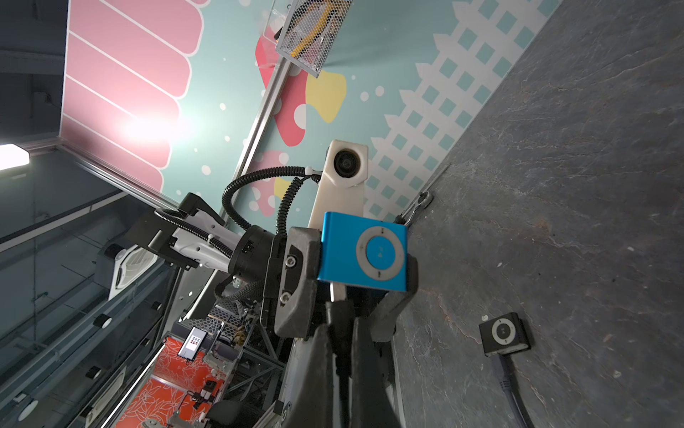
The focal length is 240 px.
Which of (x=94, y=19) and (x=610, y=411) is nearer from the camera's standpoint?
(x=610, y=411)

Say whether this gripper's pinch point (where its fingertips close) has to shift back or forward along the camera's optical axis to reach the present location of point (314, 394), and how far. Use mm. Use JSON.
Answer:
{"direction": "back", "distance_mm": 33}

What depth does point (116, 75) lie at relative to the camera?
0.614m

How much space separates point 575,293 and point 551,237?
0.192ft

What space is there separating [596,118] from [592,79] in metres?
0.066

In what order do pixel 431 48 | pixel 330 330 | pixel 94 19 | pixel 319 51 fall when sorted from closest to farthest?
pixel 330 330 < pixel 319 51 < pixel 431 48 < pixel 94 19

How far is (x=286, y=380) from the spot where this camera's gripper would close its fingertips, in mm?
823

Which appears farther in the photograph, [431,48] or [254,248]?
[431,48]

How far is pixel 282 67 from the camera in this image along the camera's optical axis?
0.550 meters

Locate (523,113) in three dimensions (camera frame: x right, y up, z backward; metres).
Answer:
(0.288, 0.135, -0.367)

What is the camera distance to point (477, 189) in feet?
1.249

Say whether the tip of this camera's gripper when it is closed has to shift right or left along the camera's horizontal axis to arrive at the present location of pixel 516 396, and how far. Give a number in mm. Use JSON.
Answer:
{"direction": "right", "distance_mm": 153}

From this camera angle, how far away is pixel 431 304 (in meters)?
0.350

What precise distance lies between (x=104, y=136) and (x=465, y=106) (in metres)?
0.971

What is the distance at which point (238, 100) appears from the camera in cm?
60.9

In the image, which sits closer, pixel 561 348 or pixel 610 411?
pixel 610 411

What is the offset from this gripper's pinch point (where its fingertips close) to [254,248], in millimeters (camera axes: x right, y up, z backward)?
(-87, 10, -157)

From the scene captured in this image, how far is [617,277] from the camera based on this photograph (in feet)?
0.596

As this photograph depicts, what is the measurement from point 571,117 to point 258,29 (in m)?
0.597

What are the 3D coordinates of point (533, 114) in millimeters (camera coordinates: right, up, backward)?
(286, 125, -345)

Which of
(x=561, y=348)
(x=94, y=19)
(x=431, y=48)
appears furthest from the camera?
(x=94, y=19)

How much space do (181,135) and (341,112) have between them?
1.463 ft

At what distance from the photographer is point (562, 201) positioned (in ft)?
0.812

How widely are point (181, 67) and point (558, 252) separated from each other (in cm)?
78.8

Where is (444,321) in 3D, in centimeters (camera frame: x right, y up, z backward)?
(14.1, -14.0, -31.3)

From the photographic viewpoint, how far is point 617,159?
0.719 feet

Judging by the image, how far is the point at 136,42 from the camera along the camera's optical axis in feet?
1.908
